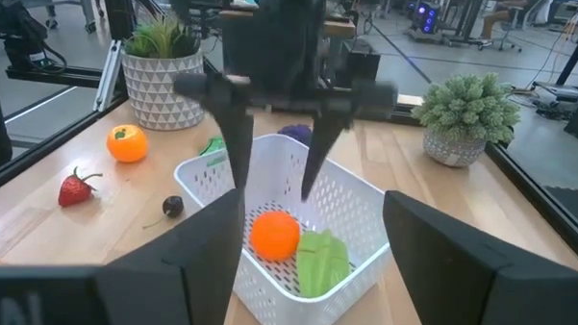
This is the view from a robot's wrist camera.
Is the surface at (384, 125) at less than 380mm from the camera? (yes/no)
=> No.
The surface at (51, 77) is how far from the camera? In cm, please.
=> I'd say 68.5cm.
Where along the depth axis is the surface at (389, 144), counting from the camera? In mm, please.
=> About 581mm from the camera.
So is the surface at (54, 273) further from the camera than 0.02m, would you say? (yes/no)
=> Yes.
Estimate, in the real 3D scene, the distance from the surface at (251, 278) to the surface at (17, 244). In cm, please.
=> Close to 26.4cm.
